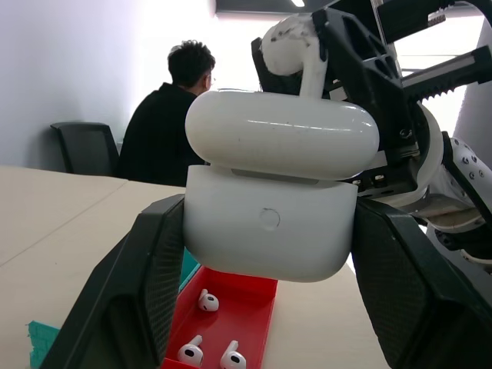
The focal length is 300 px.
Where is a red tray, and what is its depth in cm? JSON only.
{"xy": [247, 297], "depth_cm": 32.1}
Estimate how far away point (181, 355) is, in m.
0.217
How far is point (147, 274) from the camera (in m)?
0.063
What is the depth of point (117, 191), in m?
0.657
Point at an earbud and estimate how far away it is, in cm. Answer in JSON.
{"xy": [190, 354], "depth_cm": 22.2}
